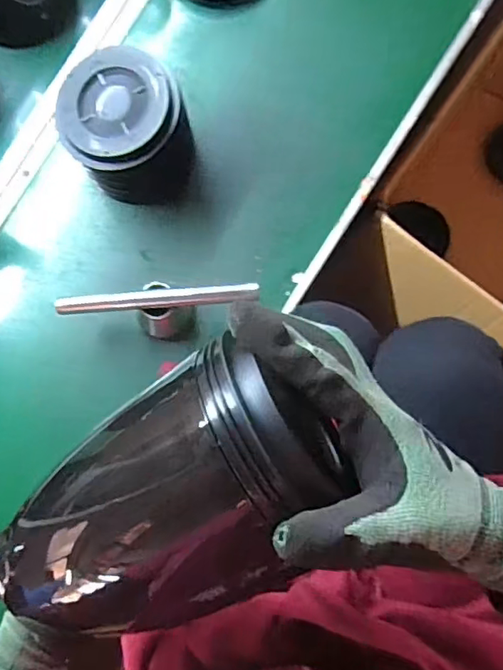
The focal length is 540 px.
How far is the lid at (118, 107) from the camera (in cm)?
52.3
